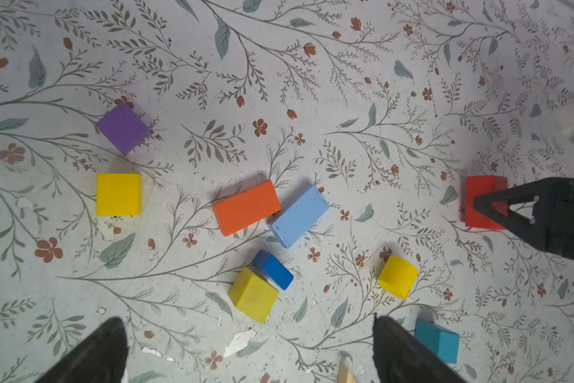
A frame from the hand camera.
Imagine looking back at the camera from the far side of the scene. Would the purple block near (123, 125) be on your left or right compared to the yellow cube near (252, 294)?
right

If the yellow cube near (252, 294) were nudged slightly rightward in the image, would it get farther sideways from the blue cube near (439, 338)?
no

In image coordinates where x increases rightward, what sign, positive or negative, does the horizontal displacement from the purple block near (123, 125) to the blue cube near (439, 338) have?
positive

